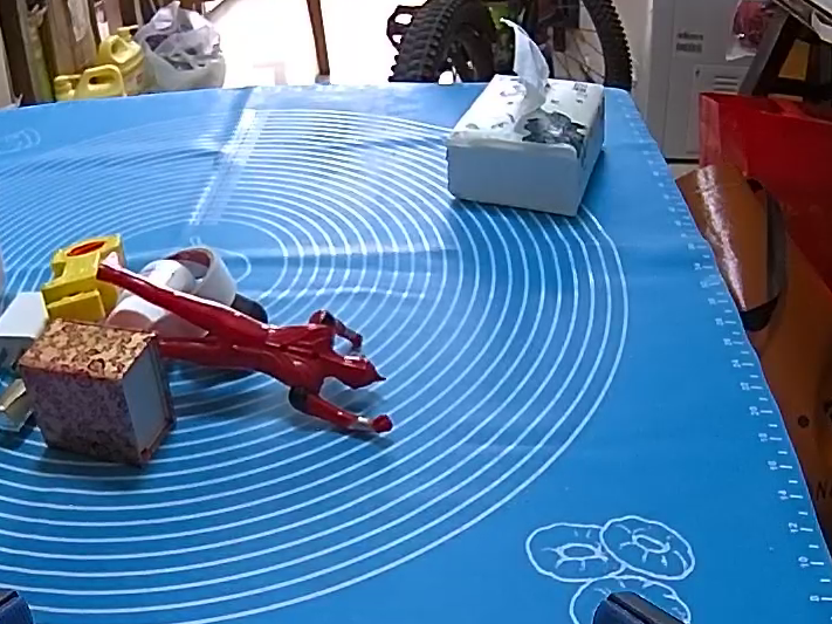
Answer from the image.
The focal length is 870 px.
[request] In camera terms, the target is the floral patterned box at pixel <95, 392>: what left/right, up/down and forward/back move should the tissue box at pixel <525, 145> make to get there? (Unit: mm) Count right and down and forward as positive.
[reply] (-230, +160, -155)
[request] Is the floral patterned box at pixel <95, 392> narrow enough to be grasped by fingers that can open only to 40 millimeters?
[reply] no
